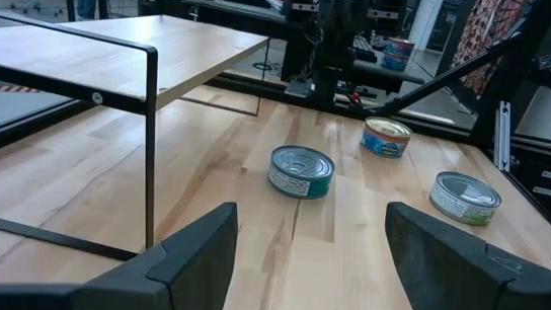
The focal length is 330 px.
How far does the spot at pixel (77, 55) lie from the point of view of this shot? Looks like 11.0 in.
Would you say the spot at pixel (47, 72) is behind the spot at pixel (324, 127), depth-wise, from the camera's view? No
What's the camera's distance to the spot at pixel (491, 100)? Depth: 26.7 in.
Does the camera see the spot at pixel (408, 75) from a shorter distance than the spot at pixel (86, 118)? No
